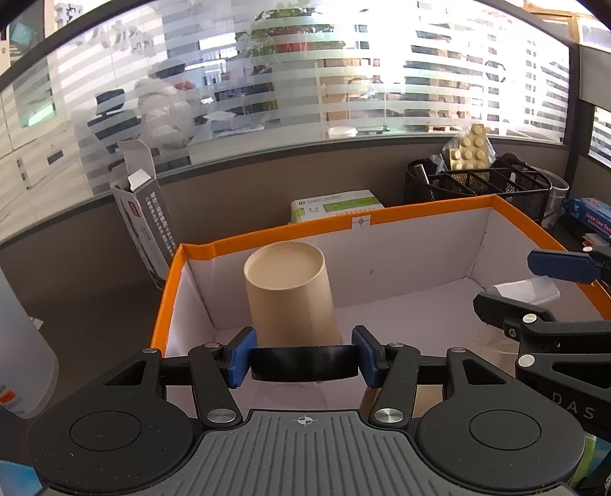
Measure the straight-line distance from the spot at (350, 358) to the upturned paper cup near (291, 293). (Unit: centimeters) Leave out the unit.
6.0
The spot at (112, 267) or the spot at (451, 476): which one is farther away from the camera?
spot at (112, 267)
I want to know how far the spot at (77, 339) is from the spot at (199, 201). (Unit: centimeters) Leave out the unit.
23.8
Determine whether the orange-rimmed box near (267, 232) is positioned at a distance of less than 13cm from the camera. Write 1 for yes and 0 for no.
0
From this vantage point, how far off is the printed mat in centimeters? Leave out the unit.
No printed mat in view.
